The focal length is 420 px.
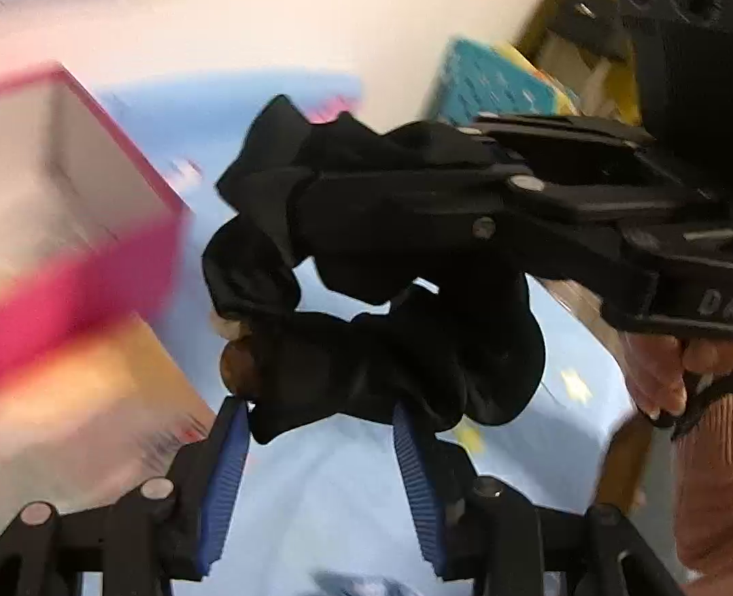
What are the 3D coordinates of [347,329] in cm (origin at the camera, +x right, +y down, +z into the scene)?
(-0.6, 0.9, 12.2)

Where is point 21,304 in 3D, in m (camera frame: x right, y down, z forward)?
(-0.131, 0.002, 0.120)

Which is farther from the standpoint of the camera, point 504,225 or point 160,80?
point 160,80

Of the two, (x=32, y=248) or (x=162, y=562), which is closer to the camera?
(x=162, y=562)

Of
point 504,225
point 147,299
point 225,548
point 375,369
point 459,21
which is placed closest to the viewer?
point 504,225

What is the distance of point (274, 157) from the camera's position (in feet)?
0.30

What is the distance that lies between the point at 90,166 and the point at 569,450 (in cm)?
42.6

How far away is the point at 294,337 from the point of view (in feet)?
0.38

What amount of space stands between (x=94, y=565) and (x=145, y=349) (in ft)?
0.41

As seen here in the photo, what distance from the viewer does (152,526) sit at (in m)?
0.06

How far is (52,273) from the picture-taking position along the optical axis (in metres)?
0.13

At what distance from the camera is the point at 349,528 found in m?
0.20

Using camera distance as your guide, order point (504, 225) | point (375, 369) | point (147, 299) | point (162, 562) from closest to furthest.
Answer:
point (162, 562)
point (504, 225)
point (375, 369)
point (147, 299)

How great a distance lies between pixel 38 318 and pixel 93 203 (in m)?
0.15

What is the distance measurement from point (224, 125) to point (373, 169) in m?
0.36

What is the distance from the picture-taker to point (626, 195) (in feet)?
0.23

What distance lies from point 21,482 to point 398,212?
0.16 meters

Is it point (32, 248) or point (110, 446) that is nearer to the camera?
point (110, 446)

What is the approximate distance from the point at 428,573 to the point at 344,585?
0.171 ft

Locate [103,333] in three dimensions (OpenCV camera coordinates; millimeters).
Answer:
(-121, 16, 166)

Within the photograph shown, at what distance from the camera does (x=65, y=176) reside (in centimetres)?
26.0

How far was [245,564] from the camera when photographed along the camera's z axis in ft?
0.56

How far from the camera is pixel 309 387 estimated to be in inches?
4.54
